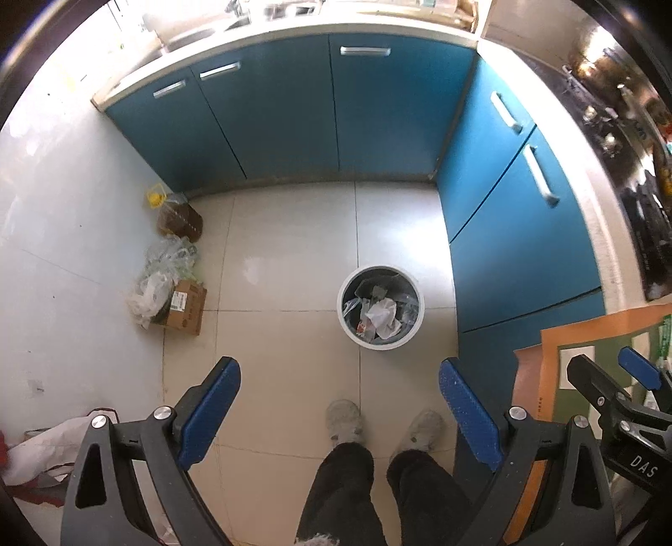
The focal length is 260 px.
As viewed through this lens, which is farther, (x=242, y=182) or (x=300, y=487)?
(x=242, y=182)

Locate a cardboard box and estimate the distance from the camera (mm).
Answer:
[187, 307], 827 mm

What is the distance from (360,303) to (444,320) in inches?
14.10

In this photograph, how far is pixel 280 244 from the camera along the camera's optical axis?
1.007 m

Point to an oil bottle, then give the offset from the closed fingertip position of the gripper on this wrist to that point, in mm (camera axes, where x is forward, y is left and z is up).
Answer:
[179,214], offset (746, 635, 315)

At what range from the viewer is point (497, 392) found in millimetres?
494

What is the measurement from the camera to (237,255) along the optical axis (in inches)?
39.59

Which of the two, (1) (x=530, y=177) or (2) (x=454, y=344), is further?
(2) (x=454, y=344)

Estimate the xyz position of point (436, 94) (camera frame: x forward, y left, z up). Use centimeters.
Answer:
(55.9, -30.0, 55.9)

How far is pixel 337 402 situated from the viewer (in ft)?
2.658

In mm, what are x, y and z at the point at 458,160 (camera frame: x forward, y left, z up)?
(699, -405, 404)

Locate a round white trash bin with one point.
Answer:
[380,308]

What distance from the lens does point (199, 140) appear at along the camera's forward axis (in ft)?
2.320

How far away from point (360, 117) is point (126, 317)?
1065 millimetres

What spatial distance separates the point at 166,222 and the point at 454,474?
1.471 metres

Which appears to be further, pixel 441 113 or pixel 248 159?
pixel 248 159

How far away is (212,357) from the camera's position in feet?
2.913

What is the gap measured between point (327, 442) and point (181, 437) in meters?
0.880

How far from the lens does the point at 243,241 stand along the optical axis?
1.023 m

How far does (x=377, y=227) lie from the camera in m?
1.000
